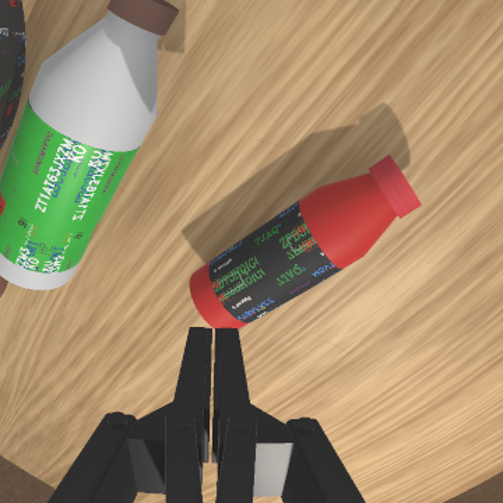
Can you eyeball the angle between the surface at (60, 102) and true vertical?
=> 84 deg
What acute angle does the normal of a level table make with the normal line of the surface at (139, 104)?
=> 66 deg
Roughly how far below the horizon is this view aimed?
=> 60 deg
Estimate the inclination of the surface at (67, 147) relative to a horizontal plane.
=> 15 deg
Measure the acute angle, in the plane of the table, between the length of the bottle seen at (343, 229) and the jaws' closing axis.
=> 43 deg
